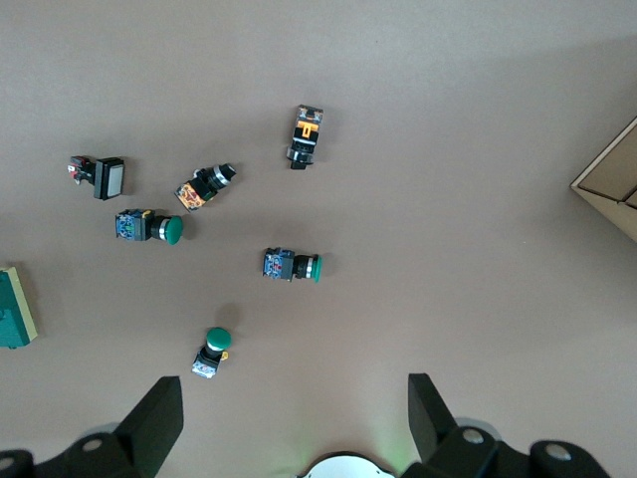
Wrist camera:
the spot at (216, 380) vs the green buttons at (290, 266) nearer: The green buttons at (290, 266)
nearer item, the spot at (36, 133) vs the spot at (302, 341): The spot at (36, 133)
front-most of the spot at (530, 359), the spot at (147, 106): The spot at (147, 106)
